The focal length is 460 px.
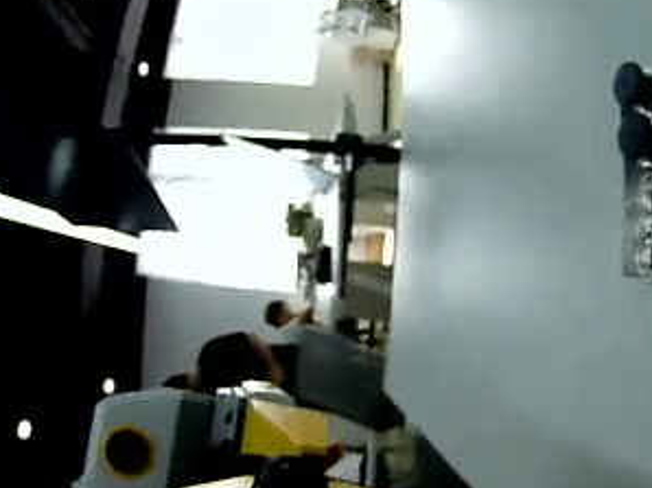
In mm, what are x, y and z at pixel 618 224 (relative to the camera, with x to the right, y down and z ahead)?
(181, -13, 246)

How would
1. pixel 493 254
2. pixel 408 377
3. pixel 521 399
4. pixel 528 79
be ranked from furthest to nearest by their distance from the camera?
pixel 408 377, pixel 493 254, pixel 528 79, pixel 521 399

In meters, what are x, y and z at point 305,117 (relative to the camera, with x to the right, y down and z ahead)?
(-0.192, -1.272, 4.538)

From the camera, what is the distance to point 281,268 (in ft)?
14.150

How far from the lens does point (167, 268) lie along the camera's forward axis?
168.13 inches

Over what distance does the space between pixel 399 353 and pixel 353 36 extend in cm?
418.6

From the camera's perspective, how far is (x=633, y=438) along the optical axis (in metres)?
0.199

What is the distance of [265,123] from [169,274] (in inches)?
69.60

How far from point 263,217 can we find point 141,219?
3.188 meters

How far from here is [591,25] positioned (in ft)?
0.872

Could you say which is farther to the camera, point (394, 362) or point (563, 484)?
point (394, 362)

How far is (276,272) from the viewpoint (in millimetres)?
4316

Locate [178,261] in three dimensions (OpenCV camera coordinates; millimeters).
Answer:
(-1404, 165, 4274)

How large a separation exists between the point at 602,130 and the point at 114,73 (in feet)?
13.572

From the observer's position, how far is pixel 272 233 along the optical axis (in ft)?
14.034

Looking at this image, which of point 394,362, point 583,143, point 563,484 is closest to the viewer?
point 563,484

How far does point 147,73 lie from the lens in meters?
4.108

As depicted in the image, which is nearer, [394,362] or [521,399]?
[521,399]

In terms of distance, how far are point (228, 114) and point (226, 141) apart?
3816 mm

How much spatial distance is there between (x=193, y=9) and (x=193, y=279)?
9.140 feet

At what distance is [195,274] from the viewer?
14.090 feet

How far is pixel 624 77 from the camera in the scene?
155 millimetres

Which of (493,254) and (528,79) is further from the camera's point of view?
(493,254)
